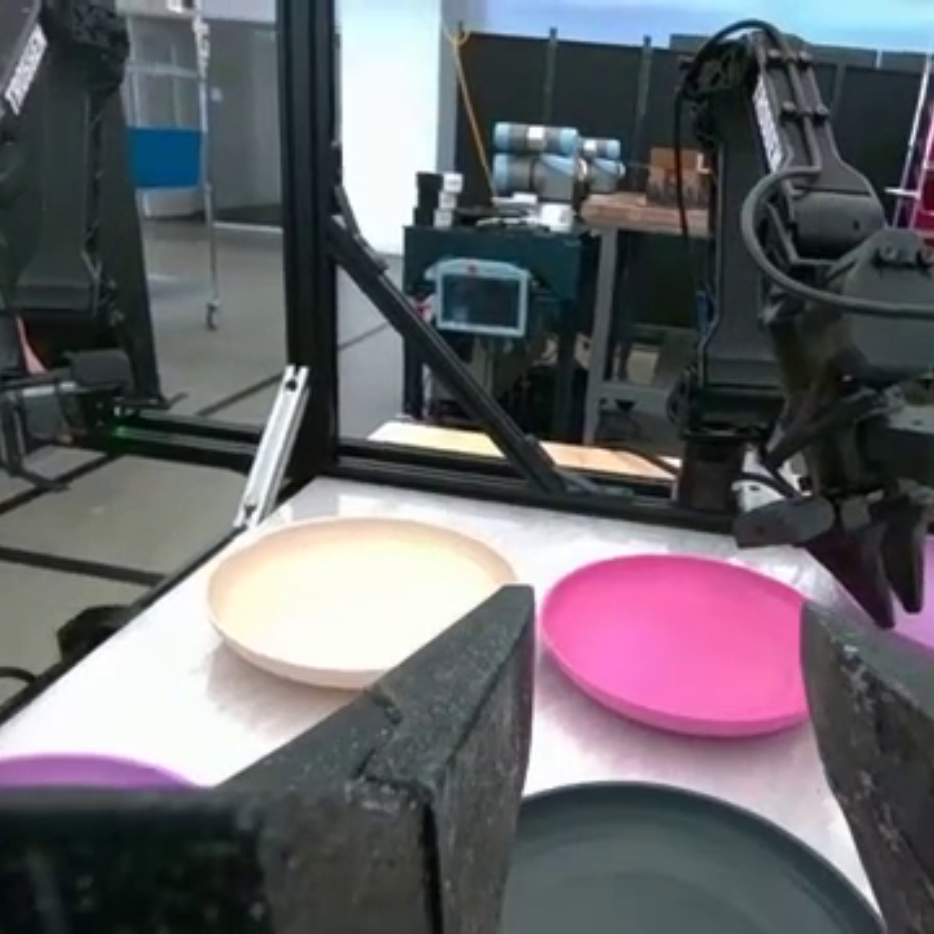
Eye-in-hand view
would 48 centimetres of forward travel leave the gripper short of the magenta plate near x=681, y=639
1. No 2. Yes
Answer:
1
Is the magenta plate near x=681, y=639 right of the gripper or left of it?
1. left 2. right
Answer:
2
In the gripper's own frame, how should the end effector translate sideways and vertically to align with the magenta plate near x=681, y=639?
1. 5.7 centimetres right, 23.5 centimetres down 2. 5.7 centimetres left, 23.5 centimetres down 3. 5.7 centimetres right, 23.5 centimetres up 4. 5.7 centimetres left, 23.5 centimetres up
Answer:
1
